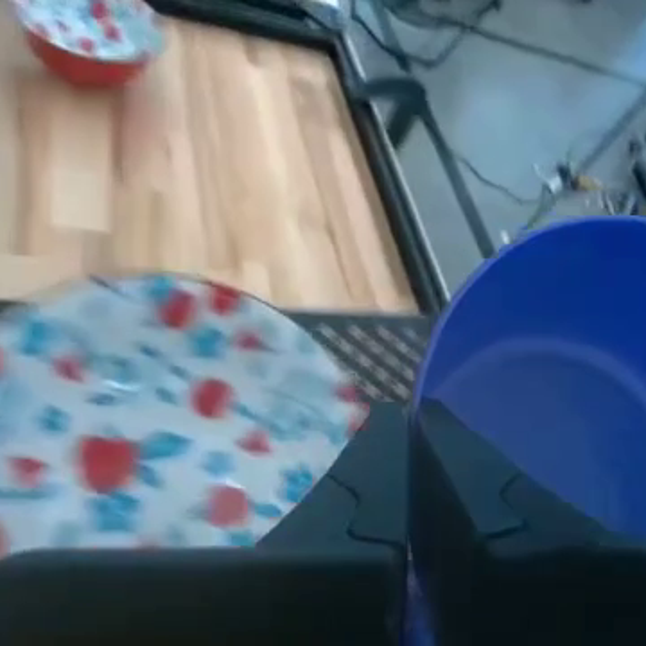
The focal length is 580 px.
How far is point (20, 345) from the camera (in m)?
0.167
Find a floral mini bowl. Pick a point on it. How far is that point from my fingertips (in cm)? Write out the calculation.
Where the fingertips would meet: pixel (407, 427), depth ~ 10.9 cm
Floral mini bowl: pixel (94, 38), depth ~ 51.1 cm
Forward = object depth - fingertip depth = 51.1 - 10.9 = 40.2 cm
Right of the fingertips ~ -23.7 cm
Down from the fingertips ~ -27.4 cm
Total distance = sqrt(forward**2 + right**2 + down**2) = sqrt(40.2**2 + (-23.7)**2 + (-27.4)**2) = 54.1 cm
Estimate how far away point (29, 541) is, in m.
0.166
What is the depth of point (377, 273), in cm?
52.4
